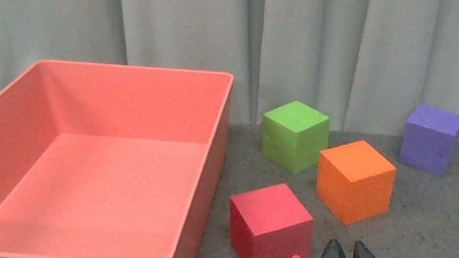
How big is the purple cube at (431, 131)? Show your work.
Real span ≈ 8.1 cm
Endpoints: (420, 169), (439, 109)
Span in the image = √((439 − 420)² + (169 − 109)²) = 63 px
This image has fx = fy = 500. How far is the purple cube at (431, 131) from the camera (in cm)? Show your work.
Distance from the camera = focal length × real span / span in the image = 500 × 8.1 / 63 = 64.3 cm
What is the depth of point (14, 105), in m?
0.554
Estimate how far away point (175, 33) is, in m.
0.656
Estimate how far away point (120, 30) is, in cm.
68.4
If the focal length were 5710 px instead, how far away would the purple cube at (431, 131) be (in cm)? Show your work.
Distance from the camera = focal length × real span / span in the image = 5710 × 8.1 / 63 = 734.1 cm
